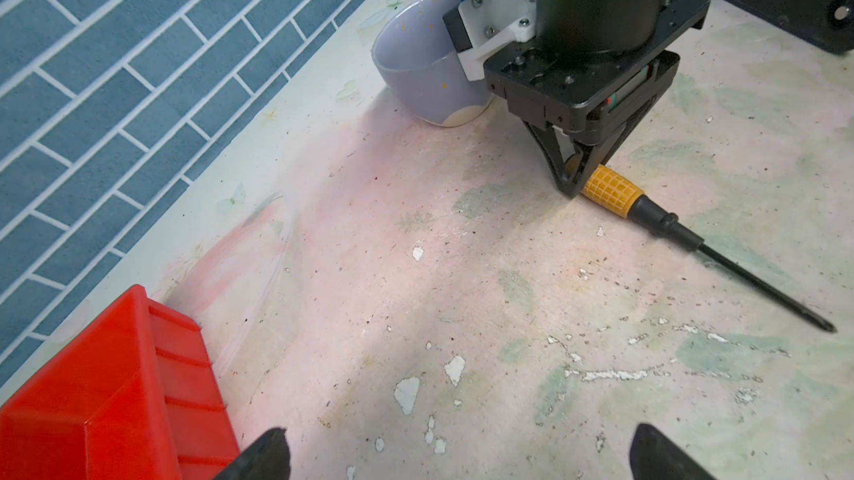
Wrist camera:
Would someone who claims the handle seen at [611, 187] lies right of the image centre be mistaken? no
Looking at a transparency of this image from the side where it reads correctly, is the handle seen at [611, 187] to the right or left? right
